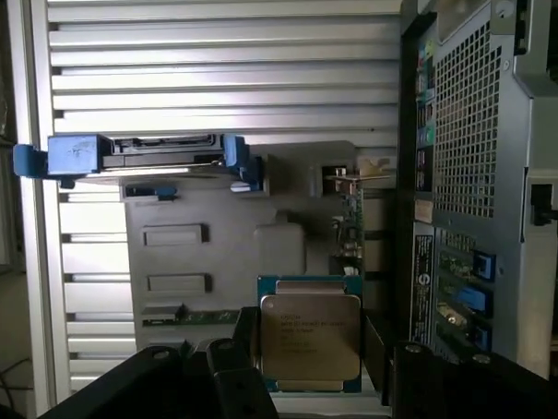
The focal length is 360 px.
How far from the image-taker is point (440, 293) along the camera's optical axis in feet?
1.016

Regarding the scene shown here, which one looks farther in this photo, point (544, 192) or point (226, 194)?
point (226, 194)

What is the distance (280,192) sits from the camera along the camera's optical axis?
1.104ft

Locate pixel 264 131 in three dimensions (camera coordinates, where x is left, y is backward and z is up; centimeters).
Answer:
(1.4, -34.2, 7.3)

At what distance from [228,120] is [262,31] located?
86 mm

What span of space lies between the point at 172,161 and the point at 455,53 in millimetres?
199

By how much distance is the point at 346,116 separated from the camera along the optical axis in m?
0.338

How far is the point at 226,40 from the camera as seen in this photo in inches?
13.26

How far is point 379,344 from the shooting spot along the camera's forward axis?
0.113 m

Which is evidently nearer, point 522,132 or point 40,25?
point 522,132

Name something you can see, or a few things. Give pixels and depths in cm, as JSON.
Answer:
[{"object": "fixture", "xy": [226, 241], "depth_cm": 34.1}]

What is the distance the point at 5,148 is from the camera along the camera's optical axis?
59.0 cm

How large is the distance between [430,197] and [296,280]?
0.185 metres

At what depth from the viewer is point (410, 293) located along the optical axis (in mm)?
327

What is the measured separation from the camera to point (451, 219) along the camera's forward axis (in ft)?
0.817

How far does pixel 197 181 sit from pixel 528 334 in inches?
10.56

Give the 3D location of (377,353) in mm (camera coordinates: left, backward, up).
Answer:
(-31, -114, -46)

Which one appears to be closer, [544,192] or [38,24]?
[544,192]
